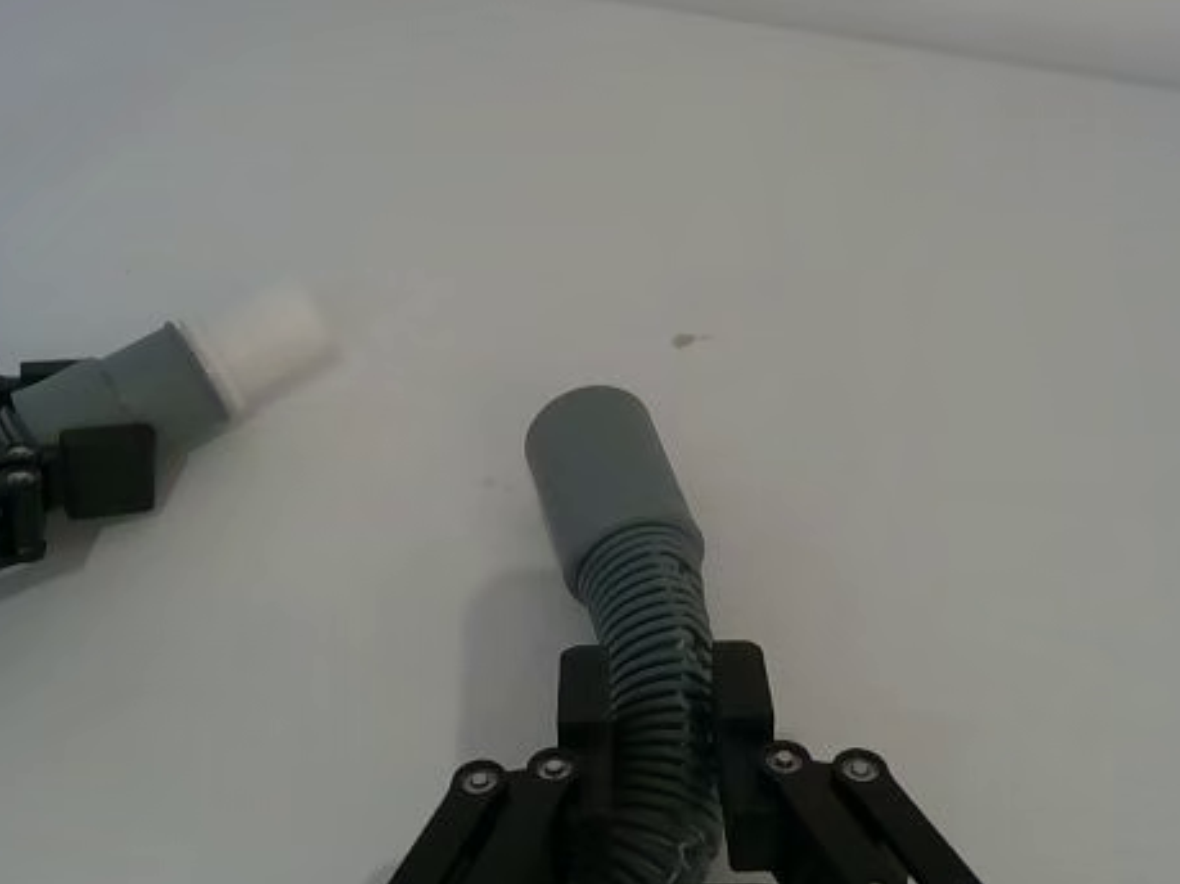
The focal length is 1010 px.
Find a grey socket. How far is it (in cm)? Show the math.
Location: (592, 466)
Edges: (541, 504), (668, 462)
Apparent size = √((668 - 541)² + (504 - 462)²) = 134 px
Real size ≈ 2.5 cm
Depth = focal length × real size / apparent size = 1010 × 2.5 / 134 = 18.8 cm
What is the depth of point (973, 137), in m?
0.273
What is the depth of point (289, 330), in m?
0.239
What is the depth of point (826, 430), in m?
0.217
